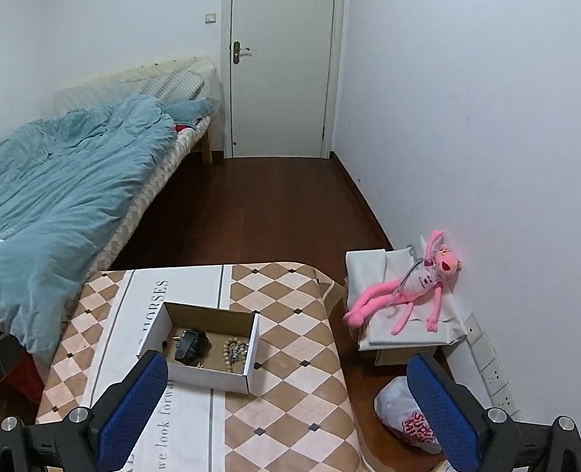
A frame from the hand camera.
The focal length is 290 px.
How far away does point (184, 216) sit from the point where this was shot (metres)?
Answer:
1.671 metres
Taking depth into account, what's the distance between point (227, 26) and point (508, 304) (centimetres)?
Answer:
240.2 centimetres
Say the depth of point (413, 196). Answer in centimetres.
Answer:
114.1 centimetres
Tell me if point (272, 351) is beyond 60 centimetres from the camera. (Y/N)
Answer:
N
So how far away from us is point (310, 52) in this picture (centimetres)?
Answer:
196.8 centimetres
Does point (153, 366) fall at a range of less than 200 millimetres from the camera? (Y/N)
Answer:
Y
